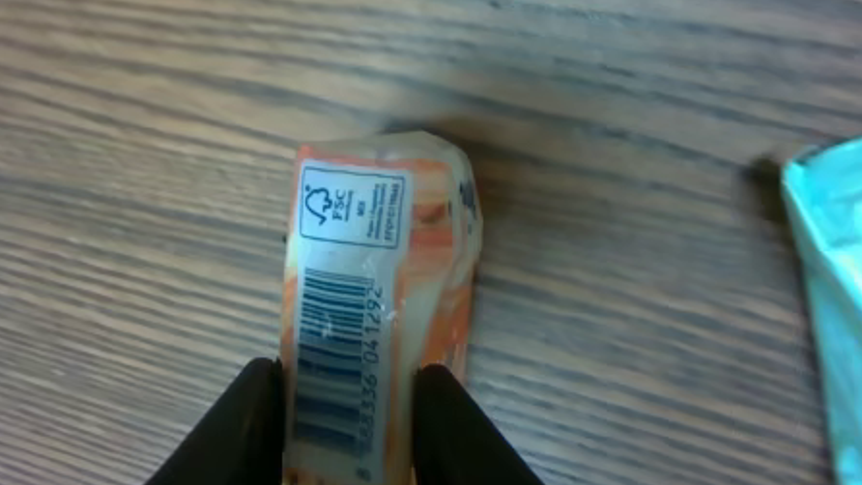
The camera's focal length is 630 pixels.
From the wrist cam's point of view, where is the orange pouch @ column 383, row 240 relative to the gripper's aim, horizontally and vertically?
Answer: Right by 4 mm and up by 25 mm
